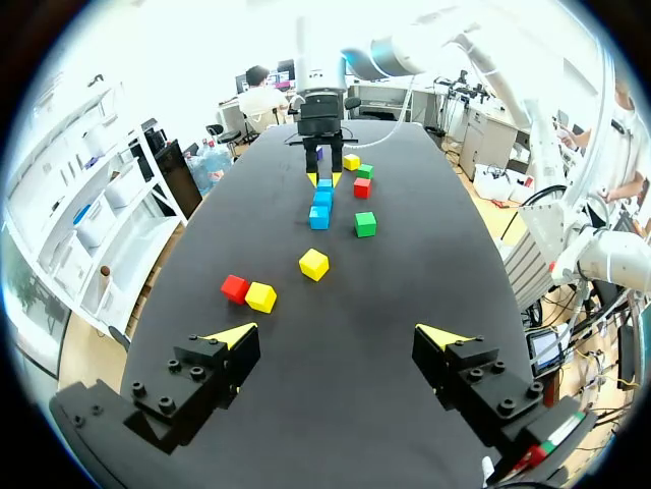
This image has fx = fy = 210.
The red cube located at (234, 287) is at a depth of 11.2 in.
The breadth of the yellow cube located at (315, 265) is about 1.5 in.
The segment joining the red cube located at (234, 287) and the green cube located at (364, 219) has a length of 9.3 in.
Comparing how far the blue cube located at (319, 216) and the yellow cube located at (315, 265) are from the camera, the nearer is the yellow cube.
